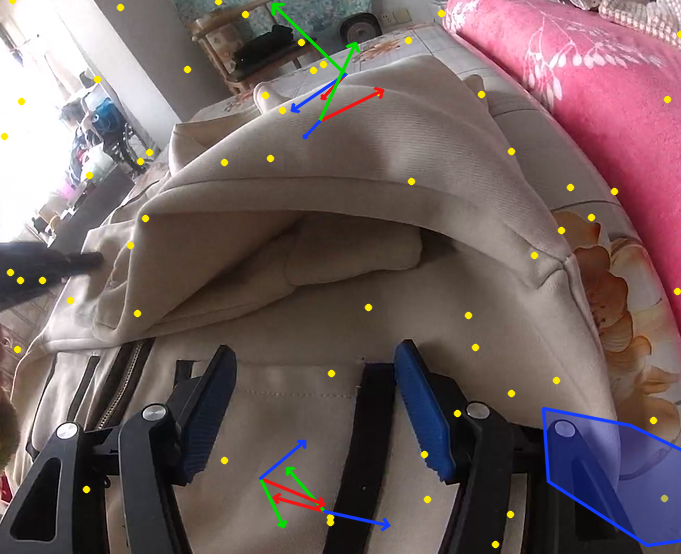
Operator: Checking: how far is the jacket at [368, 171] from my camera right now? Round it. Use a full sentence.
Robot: The depth of the jacket at [368, 171] is 4 inches.
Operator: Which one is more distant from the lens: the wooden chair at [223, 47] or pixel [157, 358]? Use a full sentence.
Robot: In terms of distance to the camera, between the wooden chair at [223, 47] and pixel [157, 358] the larger belongs to the wooden chair at [223, 47].
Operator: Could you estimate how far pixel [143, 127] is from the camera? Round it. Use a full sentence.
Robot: The z-distance from the camera to pixel [143, 127] is 60 inches.
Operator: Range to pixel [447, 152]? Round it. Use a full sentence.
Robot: The camera depth at pixel [447, 152] is 4 inches.
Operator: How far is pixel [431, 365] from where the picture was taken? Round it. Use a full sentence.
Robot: Seen from the camera, pixel [431, 365] lies at a depth of 4 inches.
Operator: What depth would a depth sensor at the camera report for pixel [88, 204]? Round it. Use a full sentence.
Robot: Measured from the camera, pixel [88, 204] is 45 inches away.
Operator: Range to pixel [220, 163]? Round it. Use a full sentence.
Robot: Pixel [220, 163] sits 4 inches from the camera.
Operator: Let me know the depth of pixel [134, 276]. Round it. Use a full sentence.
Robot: The distance between the camera and pixel [134, 276] comes out to 5 inches.
